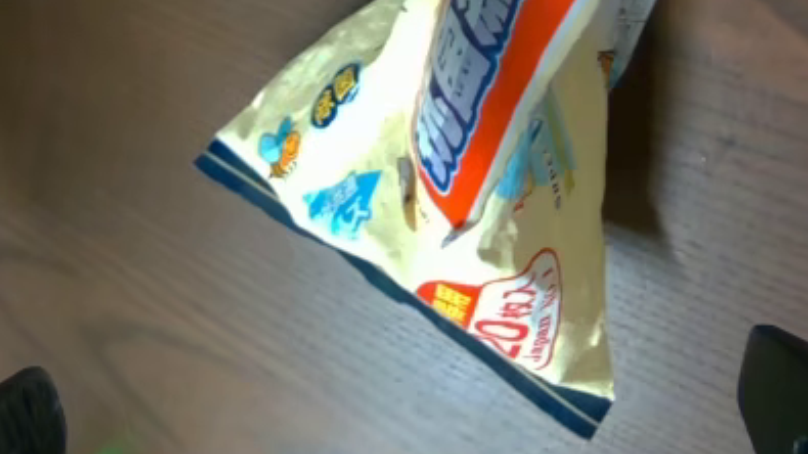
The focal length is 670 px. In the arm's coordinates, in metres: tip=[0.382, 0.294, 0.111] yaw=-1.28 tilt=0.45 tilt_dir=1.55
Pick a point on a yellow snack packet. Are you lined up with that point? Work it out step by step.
Yellow snack packet: at (414, 148)
Going straight down, the gripper lands at: (466, 283)
Gap right in the image ≈ -0.016 m
Gap up in the image ≈ 0.024 m
Image right, in the arm's axes = (cos(yaw), sin(yaw)) = (cos(-1.28), sin(-1.28)) = (0.287, -0.958)
Image up, in the arm's axes = (-sin(yaw), cos(yaw)) = (0.958, 0.287)
Move = gap right × image right + gap up × image up = -0.016 × (0.287, -0.958) + 0.024 × (0.958, 0.287) = (0.018, 0.022) m
New position = tip + move = (0.382, 0.294) + (0.018, 0.022) = (0.400, 0.316) m
Length of the move = √(0.018² + 0.022²) = 0.028 m
Lined up (within 0.02 m)? 0.028 ≥ 0.02, so no
